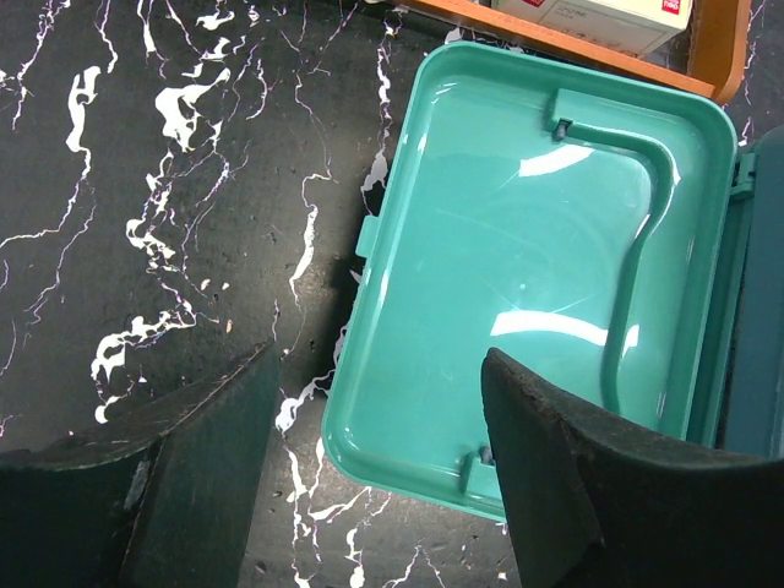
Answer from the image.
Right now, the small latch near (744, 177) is 19.5 cm from the gripper tips.
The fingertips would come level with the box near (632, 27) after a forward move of 24.8 cm.
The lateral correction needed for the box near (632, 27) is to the right.
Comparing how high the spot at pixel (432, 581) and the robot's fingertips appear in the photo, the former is lower.
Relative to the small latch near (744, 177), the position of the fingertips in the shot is lower.
